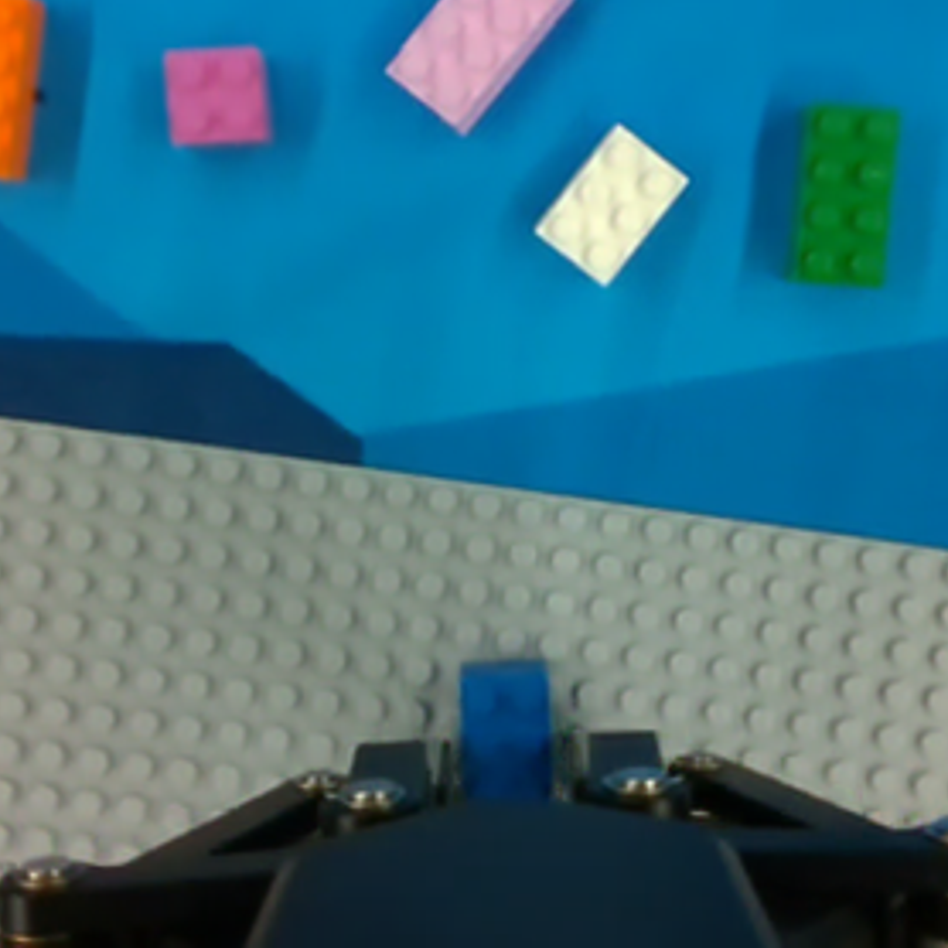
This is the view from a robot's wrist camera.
1. width check, the green brick at x=854, y=134 vs 30 mm: is it wider
Return a boolean.
False
2. Figure out the length of the green brick at x=854, y=134. Give it in mm. Roughly is fine. Answer in a sentence.
The span of the green brick at x=854, y=134 along its longest direction is 30 mm.
3. Work out how far the blue block is from the camera's viewpoint. Give it in mm. Roughly is fine. Answer in a sentence.
In this image, the depth of the blue block is roughly 277 mm.
